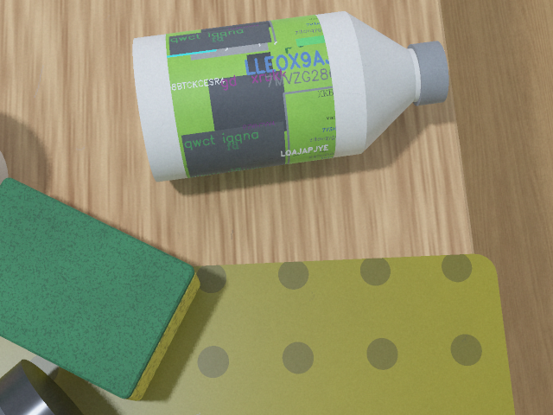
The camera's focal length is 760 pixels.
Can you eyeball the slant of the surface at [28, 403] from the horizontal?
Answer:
Around 11 deg
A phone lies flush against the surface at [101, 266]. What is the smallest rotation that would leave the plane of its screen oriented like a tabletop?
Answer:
Around 0 deg
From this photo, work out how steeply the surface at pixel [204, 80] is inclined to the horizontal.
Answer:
Around 8 deg
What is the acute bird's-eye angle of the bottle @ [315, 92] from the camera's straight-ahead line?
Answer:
Around 79 deg
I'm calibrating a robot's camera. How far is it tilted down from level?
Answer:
Around 74 deg
